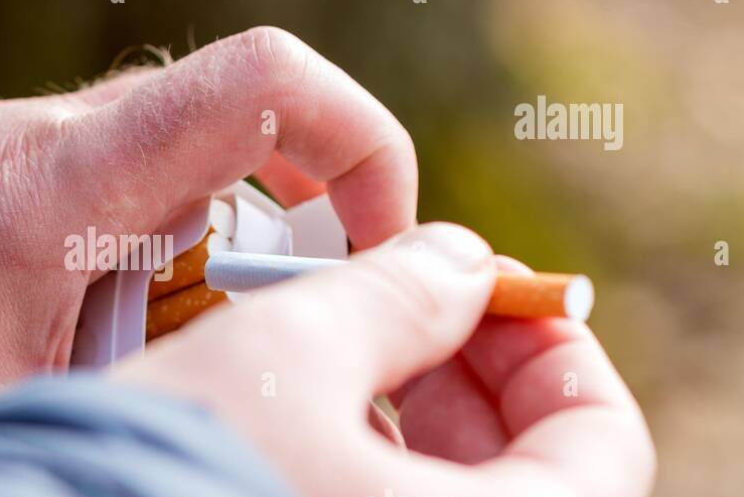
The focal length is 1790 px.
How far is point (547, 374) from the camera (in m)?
0.320
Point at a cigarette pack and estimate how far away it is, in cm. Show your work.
Location: (185, 232)
Edge pixels: (73, 342), (324, 195)
Size in pixels = sqrt((324 - 73)^2 + (342 - 195)^2) = 291 px
True size: about 6.7 cm
Distance from the camera = focal length * true size / size in pixels = 1790 * 6.7 / 291 = 41.2 cm
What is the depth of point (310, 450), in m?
0.255
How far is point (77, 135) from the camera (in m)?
0.404
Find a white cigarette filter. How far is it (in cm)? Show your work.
Location: (501, 298)
Edge pixels: (205, 267), (593, 298)
Size in pixels = sqrt((593 - 205)^2 + (298 - 267)^2) = 389 px
True size: about 7.0 cm
Distance from the camera = focal length * true size / size in pixels = 1790 * 7.0 / 389 = 32.2 cm
